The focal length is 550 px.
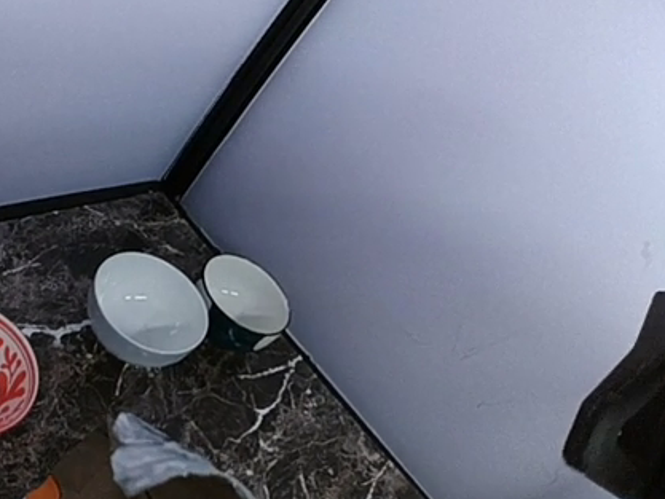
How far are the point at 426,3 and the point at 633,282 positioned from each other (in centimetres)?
40.5

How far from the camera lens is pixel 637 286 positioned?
572mm

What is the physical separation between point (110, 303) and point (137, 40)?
0.275 metres

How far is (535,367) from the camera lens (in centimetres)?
63.8

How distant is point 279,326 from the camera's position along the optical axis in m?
0.591

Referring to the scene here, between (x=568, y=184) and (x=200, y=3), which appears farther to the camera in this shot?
(x=568, y=184)

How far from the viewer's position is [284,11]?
670mm

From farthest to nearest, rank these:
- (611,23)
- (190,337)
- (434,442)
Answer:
(434,442), (611,23), (190,337)

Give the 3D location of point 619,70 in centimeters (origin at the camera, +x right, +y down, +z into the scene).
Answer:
(32.7, -19.9, 54.0)

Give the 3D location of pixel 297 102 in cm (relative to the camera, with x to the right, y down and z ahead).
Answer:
(-4.4, -19.4, 70.9)

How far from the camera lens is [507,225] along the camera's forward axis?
0.626 meters

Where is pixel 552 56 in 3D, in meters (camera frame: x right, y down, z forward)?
(0.256, -0.218, 0.569)

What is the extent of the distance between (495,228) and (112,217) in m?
0.458

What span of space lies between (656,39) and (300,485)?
2.039 ft

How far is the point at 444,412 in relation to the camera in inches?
27.44

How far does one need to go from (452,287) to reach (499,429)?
0.650 feet

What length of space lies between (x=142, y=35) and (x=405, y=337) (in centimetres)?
48.2

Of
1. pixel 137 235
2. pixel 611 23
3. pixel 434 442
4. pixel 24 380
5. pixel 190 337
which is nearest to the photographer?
pixel 24 380

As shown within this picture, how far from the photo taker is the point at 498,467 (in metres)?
0.675

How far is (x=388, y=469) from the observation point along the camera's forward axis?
2.099 feet

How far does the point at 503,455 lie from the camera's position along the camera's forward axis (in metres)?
0.670

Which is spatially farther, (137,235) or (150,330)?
(137,235)

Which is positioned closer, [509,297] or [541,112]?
[541,112]
